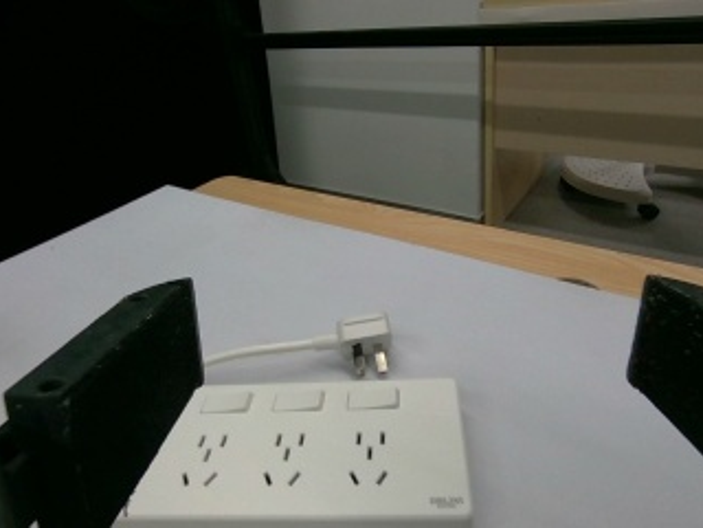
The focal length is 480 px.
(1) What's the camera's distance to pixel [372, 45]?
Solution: 1.178 m
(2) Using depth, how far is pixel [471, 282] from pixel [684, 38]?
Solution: 0.764 m
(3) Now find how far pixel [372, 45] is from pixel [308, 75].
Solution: 0.626 m
